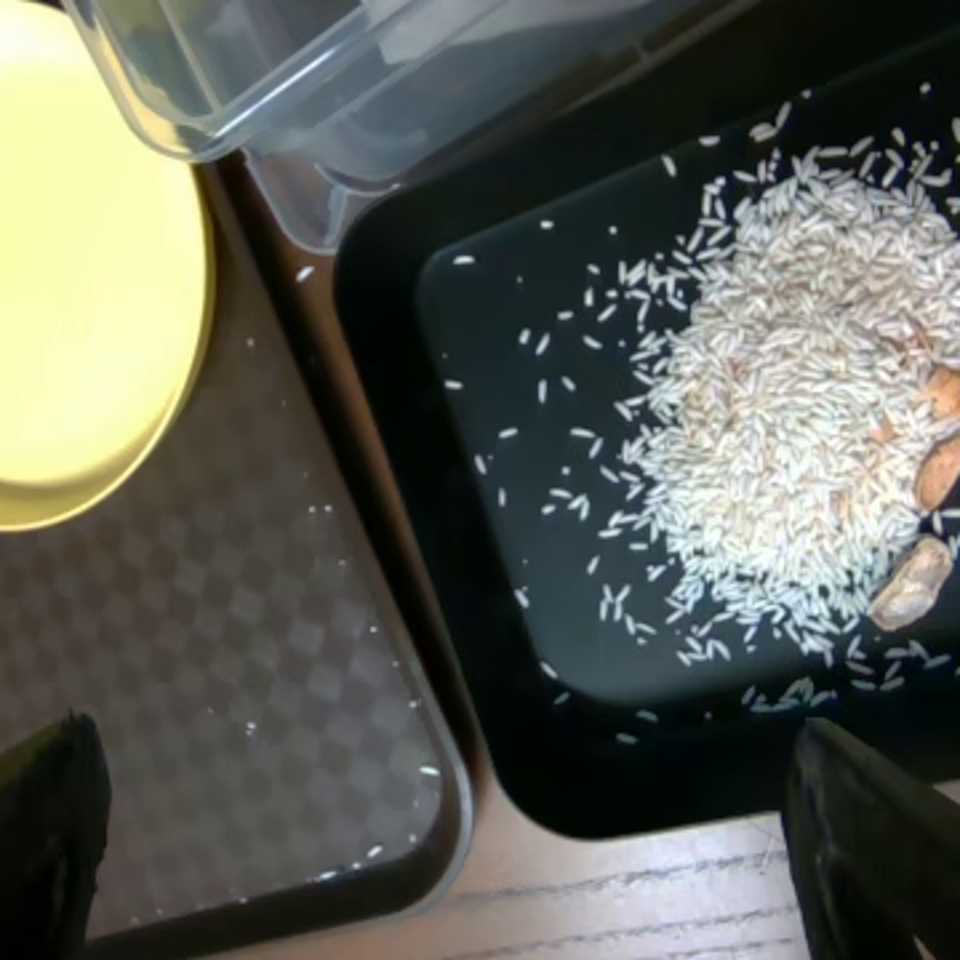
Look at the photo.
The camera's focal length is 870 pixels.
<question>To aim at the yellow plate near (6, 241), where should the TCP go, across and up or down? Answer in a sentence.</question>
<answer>It needs 16.2 centimeters to the left and 1.8 centimeters up.</answer>
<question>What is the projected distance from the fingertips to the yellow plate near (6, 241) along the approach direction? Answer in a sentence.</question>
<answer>It's 25.5 centimeters.</answer>
